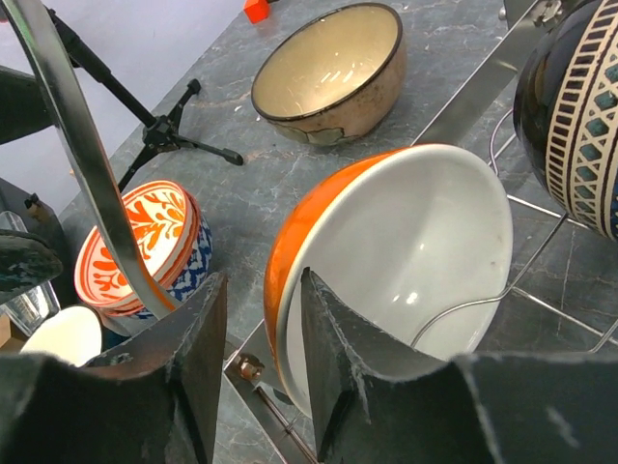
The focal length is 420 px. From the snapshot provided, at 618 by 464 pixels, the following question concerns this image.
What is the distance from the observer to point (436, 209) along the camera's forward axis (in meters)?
0.181

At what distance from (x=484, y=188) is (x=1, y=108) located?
0.617ft

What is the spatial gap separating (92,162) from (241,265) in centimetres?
22.3

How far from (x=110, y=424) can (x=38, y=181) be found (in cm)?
66.2

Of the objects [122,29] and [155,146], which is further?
[122,29]

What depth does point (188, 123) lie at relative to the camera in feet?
1.701

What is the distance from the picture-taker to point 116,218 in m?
0.138

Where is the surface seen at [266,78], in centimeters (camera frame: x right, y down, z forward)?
(-3.8, -13.6, 37.0)

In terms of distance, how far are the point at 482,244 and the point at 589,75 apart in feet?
0.243

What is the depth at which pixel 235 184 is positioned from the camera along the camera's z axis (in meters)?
0.407

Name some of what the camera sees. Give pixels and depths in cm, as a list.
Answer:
- orange bowl (402,251): 19.3 cm

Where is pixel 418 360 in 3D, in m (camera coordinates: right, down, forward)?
(0.019, 0.023, 0.076)

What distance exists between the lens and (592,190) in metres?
0.150

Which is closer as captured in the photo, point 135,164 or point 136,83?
point 135,164

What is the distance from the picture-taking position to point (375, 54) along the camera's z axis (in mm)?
349

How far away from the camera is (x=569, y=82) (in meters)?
0.146

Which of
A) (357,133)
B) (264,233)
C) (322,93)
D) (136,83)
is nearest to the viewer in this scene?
(357,133)

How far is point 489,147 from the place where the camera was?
29.3 cm
